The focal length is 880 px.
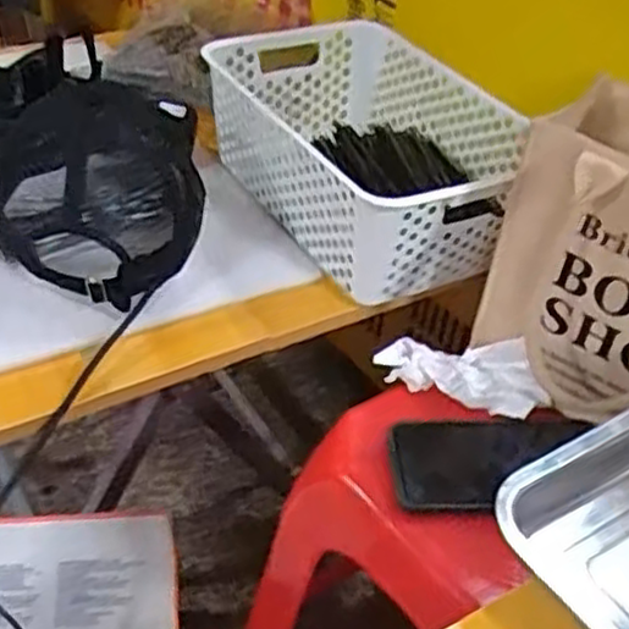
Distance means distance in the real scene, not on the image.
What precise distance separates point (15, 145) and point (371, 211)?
0.327 m

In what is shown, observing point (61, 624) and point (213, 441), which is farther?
point (213, 441)

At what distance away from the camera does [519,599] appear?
0.466m

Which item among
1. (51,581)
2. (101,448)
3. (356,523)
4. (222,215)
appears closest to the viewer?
(356,523)

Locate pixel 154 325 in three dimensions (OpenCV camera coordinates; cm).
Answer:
(-12.5, 0.9, 68.4)

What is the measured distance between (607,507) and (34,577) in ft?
1.886

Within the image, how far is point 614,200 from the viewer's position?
59.2 cm

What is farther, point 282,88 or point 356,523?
point 282,88

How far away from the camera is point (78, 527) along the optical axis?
2.905 feet

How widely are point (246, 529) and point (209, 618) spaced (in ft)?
0.474

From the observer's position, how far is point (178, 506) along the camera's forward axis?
3.782 feet

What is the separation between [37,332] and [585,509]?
410 millimetres

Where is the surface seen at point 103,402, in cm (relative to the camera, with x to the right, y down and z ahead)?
(-15.3, 6.4, 63.3)

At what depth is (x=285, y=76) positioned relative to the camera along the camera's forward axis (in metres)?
0.887

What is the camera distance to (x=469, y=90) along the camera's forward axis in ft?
2.672

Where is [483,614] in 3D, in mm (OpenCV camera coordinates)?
(89, 159, 459)

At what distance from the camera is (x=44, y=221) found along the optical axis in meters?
0.724

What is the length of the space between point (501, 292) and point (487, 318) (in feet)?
0.094

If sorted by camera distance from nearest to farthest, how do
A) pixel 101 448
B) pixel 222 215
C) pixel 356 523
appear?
1. pixel 356 523
2. pixel 222 215
3. pixel 101 448

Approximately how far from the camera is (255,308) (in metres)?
0.717

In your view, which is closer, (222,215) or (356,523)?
(356,523)

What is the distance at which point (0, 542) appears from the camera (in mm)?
860

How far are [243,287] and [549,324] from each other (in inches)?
9.72
